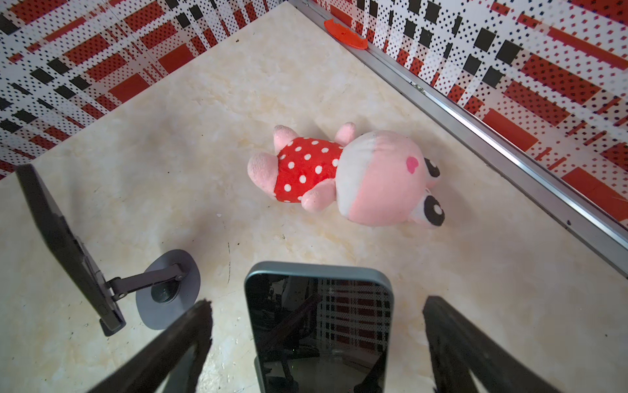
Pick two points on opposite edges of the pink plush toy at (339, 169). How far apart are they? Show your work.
Physical size ≈ 17.7 cm
Edge pixels: (261, 152), (428, 189)
Apparent size = √((428 − 261)² + (189 − 152)²) = 171 px
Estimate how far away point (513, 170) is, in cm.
27.9
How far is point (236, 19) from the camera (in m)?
0.505
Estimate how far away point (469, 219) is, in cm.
25.4
